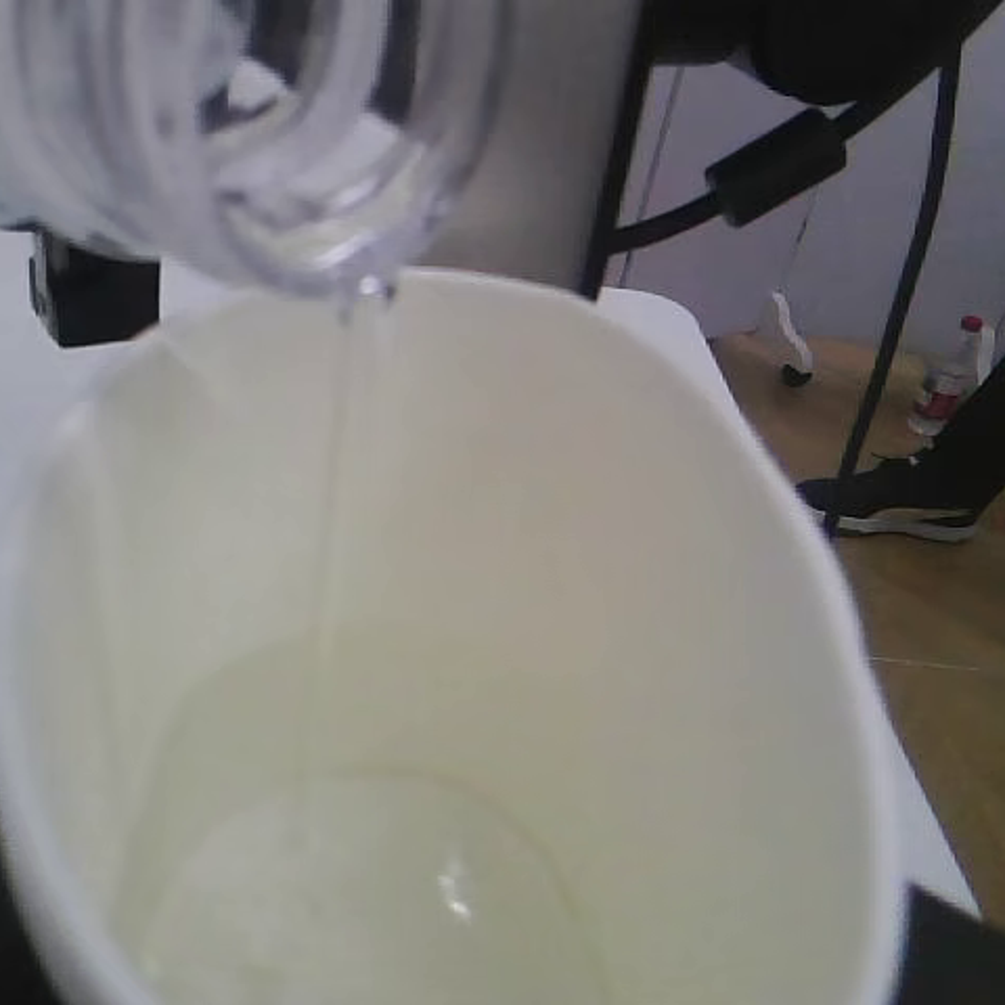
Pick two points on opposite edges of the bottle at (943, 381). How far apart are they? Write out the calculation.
Real size: about 26.7 cm
Edge pixels: (909, 423), (990, 327)
Size in the image = sqrt((990 - 909)^2 + (423 - 327)^2) = 126 px
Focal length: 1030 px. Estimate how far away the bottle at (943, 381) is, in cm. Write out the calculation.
Depth = focal length * real size / size in the image = 1030 * 26.7 / 126 = 218.3 cm
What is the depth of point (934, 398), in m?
2.161
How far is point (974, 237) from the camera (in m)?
2.185
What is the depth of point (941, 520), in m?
1.853
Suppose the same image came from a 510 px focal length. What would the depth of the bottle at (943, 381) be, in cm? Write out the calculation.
Depth = focal length * real size / size in the image = 510 * 26.7 / 126 = 108.1 cm
